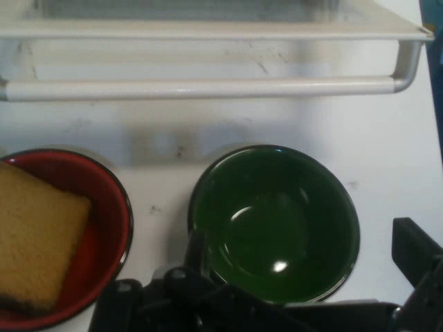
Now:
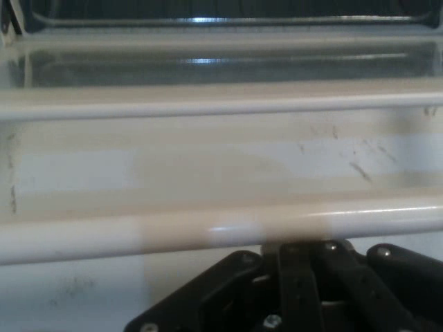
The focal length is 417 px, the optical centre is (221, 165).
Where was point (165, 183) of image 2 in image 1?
[136, 69]
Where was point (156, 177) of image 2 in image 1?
[130, 65]
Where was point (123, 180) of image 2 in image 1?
[109, 66]
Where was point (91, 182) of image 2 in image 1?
[87, 66]
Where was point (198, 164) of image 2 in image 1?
[159, 58]
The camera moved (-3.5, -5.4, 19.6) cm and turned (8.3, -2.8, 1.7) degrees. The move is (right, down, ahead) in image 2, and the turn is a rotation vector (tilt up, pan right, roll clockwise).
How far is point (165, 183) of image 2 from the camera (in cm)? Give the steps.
In image 1: (136, 69)
Lens distortion: small
With the camera's turn undone = (136, 69) rotated by (-8.3, 2.8, -1.7) degrees = (157, 134)
Parallax in y = 134 - 183 = -49 px
Pixels from centre = 134 - 165 = -31 px
Depth = (focal length * move down - pixels from centre * move ahead) / parallax = (417 * (-5.4) - (-31) * 19.6) / (-49) = (-2251.8 - (-607.6)) / (-49) = -1644.2 / (-49) = 33.6 cm
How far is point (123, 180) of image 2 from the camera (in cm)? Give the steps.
In image 1: (109, 66)
Lens distortion: small
With the camera's turn undone = (109, 66) rotated by (-8.3, 2.8, -1.7) degrees = (131, 132)
Parallax in y = 132 - 180 = -48 px
Pixels from centre = 132 - 165 = -33 px
Depth = (focal length * move down - pixels from centre * move ahead) / parallax = (417 * (-5.4) - (-33) * 19.6) / (-48) = (-2251.8 - (-646.8)) / (-48) = -1605 / (-48) = 33.4 cm
